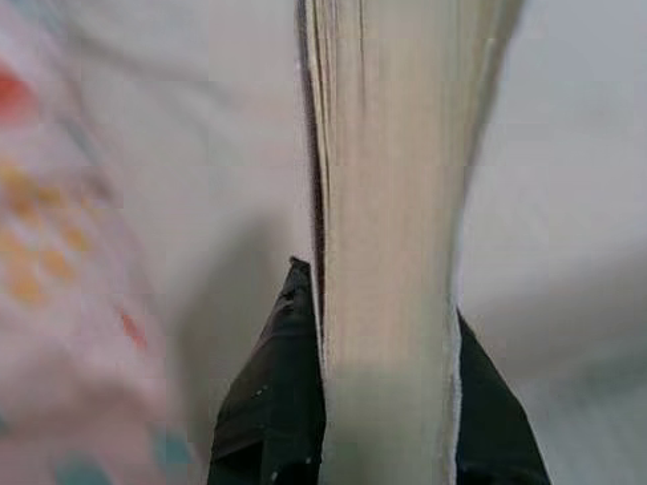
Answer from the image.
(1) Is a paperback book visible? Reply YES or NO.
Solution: YES
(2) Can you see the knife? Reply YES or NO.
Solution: NO
